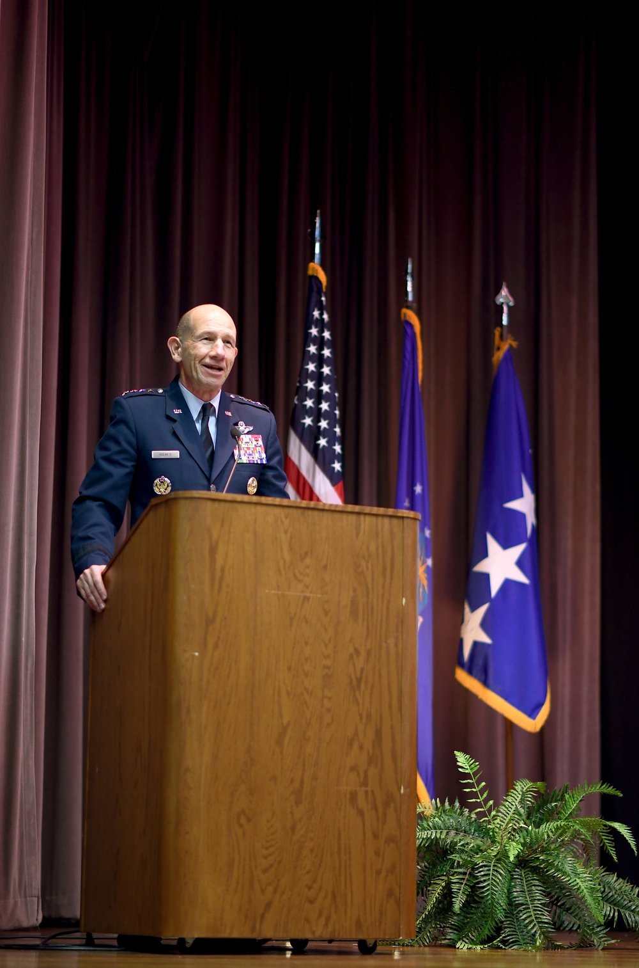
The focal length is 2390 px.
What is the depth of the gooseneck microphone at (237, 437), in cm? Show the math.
Opposite edges: (234, 426), (226, 492)
Real size across the line of sight: about 15.1 cm
Apparent size = sqrt((234 - 226)^2 + (492 - 426)^2) = 66 px
Distance = focal length * real size / apparent size = 2390 * 15.1 / 66 = 546.8 cm
